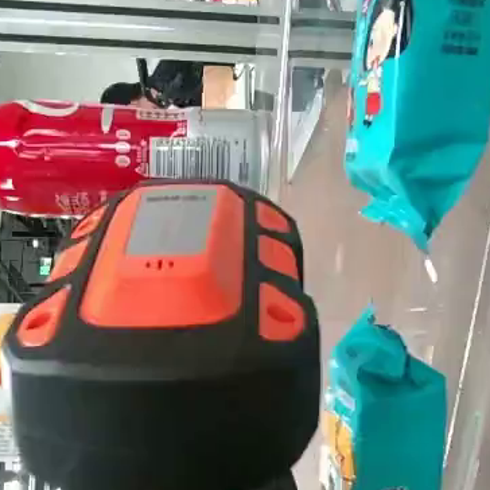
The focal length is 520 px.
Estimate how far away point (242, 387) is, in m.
0.08
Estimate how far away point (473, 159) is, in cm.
16.2
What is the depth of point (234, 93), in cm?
153.4
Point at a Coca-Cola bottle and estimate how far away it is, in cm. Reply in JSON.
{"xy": [32, 158], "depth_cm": 22.4}
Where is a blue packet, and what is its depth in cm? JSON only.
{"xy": [430, 39], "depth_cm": 14.9}
